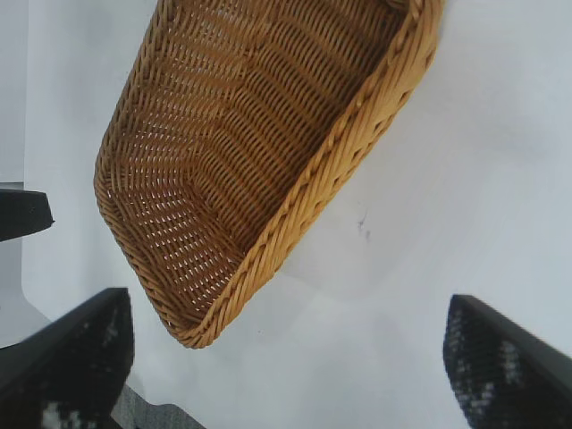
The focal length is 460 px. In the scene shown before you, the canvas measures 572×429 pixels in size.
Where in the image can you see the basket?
(375, 134)

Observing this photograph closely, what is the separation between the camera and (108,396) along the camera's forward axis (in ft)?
0.351

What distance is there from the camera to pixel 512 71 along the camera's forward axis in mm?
242

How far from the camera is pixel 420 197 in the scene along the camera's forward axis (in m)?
0.273

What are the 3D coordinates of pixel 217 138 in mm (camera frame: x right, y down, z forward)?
(-59, -54, 381)

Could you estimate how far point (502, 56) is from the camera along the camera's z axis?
24.5 cm

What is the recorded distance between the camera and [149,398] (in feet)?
1.486

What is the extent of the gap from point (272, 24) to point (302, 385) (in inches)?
10.48

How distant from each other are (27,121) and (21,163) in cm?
6.1

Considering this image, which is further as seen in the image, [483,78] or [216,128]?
[216,128]

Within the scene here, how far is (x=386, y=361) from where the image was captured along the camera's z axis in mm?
294

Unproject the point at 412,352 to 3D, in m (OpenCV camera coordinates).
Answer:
(0.076, 0.091, 0.283)

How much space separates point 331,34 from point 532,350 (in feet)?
0.858

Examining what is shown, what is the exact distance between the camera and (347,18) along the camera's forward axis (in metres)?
0.301

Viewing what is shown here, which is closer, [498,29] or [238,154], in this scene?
[498,29]

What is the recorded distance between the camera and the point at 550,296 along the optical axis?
23.7cm

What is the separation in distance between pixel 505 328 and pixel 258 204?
26.6 cm

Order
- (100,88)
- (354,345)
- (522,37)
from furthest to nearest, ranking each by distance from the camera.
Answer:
(100,88) → (354,345) → (522,37)
